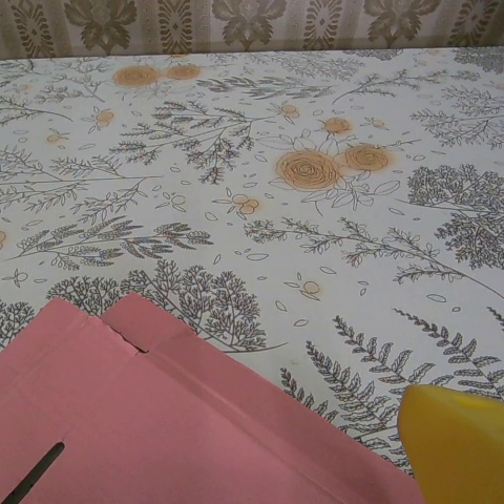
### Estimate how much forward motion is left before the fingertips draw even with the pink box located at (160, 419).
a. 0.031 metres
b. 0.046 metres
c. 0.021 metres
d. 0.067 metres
b. 0.046 metres

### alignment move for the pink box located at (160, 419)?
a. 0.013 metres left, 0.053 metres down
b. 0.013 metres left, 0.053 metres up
a. 0.013 metres left, 0.053 metres down

